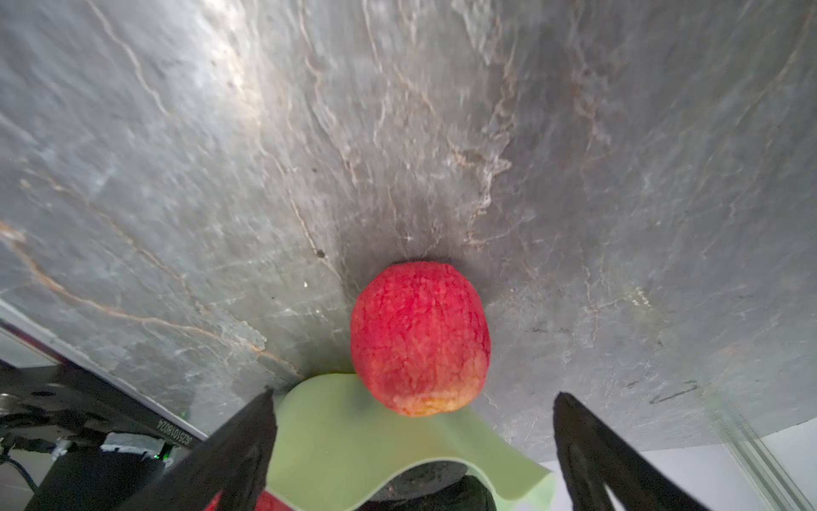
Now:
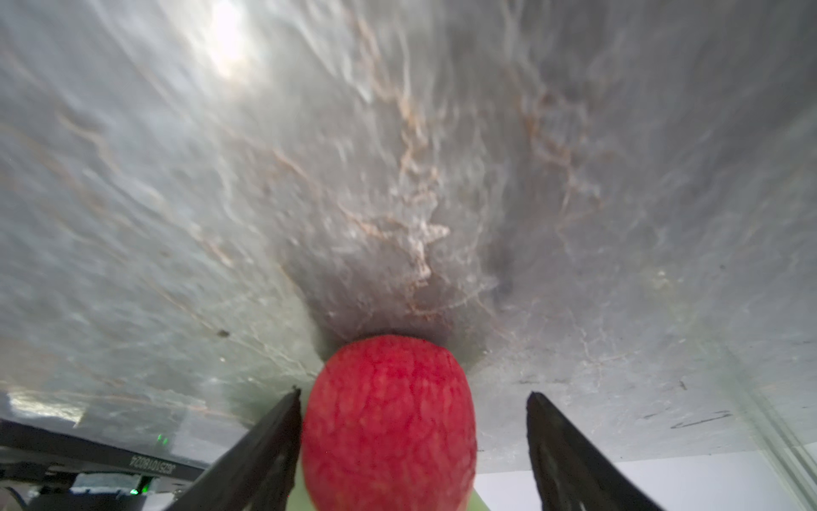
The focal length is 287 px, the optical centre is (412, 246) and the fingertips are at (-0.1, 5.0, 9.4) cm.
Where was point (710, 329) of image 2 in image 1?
[680, 276]
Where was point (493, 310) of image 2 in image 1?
[526, 243]
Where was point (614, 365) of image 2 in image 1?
[608, 313]
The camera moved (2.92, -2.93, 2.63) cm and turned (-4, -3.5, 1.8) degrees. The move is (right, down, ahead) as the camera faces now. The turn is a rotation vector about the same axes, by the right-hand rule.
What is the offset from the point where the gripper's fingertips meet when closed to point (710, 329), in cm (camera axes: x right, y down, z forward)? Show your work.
In image 1: (680, 276)
Lens distortion: small
Without the rotation = (680, 276) rotated by (4, 3.5, -1.8) degrees = (714, 248)
Disparity in y = 248 - 329 = -81 px
Pixels from centre = 248 - 246 = 2 px
Depth = (focal length * move down - pixels from centre * move ahead) / disparity = (287 * (-2.93) - 2 * 2.63) / (-81) = (-840.91 - 5.26) / (-81) = -846.17 / (-81) = 10.4 cm
Right of the camera ≈ 10.8 cm
Down from the camera ≈ 2.8 cm
Offset = (right, down, depth) - fingertips = (10.8, 2.8, 10.4) - (-0.1, 5.0, 9.4) = (10.9, -2.2, 1.0) cm
Between the fingers? no
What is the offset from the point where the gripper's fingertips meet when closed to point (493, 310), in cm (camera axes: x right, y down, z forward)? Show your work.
In image 1: (526, 243)
Lens distortion: small
Without the rotation = (526, 243) rotated by (4, 3.5, -1.8) degrees = (547, 219)
Disparity in y = 219 - 310 = -91 px
Pixels from centre = 219 - 246 = -27 px
Depth = (focal length * move down - pixels from centre * move ahead) / disparity = (287 * (-2.93) - (-27) * 2.63) / (-91) = (-840.91 - (-71.01)) / (-91) = -769.9 / (-91) = 8.5 cm
Right of the camera = (x - centre x) * depth / focal length = (493 - 412) * 8.5 / 287 = 2.4 cm
Down from the camera = (y - centre y) * depth / focal length = (310 - 246) * 8.5 / 287 = 1.9 cm
Offset = (right, down, depth) - fingertips = (2.4, 1.9, 8.5) - (-0.1, 5.0, 9.4) = (2.5, -3.1, -0.9) cm
Between the fingers? no
